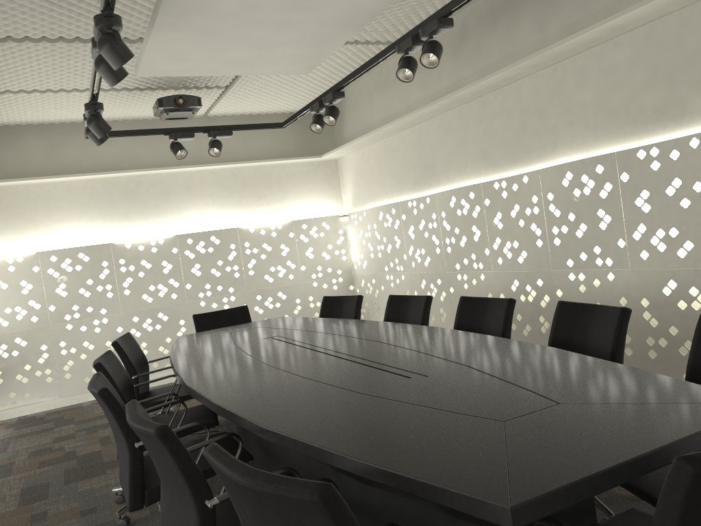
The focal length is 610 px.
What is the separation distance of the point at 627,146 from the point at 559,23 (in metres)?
0.89

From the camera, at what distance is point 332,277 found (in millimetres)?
6507

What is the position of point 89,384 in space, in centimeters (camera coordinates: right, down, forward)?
(-97, 45, 226)

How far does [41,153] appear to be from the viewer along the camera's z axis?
215 inches

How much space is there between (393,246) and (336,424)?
4.16 meters

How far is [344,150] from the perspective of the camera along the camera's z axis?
19.9ft

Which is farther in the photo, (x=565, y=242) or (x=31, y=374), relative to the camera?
(x=31, y=374)

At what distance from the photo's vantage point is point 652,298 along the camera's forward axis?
325 centimetres

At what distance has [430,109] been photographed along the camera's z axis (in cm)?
461

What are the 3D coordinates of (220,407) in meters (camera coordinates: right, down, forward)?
(-0.43, 0.48, 2.02)

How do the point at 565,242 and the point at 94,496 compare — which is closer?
the point at 94,496

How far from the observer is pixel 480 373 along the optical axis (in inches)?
76.8

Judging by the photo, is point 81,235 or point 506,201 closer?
point 506,201

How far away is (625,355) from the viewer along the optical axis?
11.4ft

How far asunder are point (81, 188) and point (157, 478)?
4.09m

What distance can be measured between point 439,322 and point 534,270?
4.40 ft

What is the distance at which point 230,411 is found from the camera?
1936 mm

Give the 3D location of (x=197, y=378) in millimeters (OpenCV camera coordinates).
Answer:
(-638, 481, 2531)

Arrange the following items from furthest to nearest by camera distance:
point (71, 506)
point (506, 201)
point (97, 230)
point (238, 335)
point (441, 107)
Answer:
point (97, 230) → point (441, 107) → point (506, 201) → point (238, 335) → point (71, 506)

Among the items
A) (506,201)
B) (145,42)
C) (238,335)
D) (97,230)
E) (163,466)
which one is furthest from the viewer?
(97,230)

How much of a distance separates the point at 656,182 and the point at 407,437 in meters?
2.38

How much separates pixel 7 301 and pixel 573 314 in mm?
4700

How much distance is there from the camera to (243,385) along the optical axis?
2.27 m
